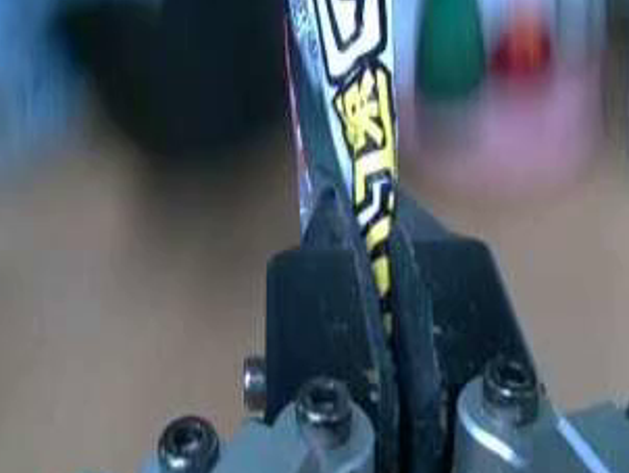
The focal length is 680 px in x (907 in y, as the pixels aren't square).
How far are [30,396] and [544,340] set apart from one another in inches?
16.83

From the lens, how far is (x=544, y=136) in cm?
68.3

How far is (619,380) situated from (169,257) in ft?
1.386

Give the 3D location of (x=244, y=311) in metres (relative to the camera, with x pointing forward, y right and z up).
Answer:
(0.613, -0.064, -0.051)

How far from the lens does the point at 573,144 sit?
692 mm

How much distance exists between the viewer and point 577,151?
27.41 inches

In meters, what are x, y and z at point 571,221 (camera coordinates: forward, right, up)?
(0.642, 0.242, 0.010)

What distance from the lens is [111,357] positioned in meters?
0.594

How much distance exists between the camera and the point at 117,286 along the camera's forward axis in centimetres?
67.2

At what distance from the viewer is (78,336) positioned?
623 mm

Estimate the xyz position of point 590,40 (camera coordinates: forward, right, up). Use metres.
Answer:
(0.797, 0.324, 0.173)

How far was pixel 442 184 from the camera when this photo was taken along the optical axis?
27.49 inches

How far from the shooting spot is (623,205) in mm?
645

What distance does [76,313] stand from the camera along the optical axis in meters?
0.649
